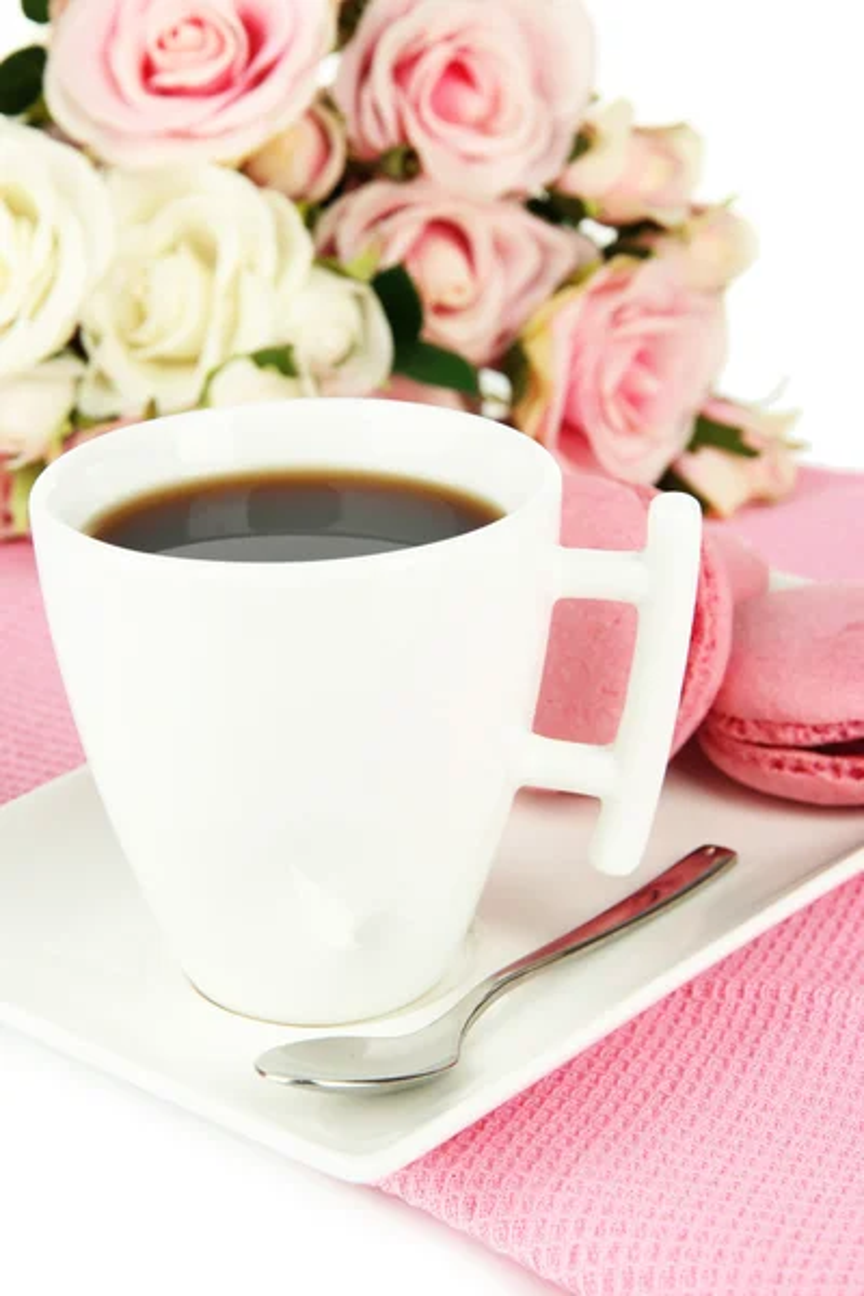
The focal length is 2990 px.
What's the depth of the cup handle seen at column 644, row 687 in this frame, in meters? 0.436m
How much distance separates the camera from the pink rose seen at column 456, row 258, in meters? 0.670m
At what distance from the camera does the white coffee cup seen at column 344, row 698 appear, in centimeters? 41.6cm
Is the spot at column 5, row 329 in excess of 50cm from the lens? Yes
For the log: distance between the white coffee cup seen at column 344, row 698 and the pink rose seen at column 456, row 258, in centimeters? 27.2cm
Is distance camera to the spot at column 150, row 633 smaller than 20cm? No
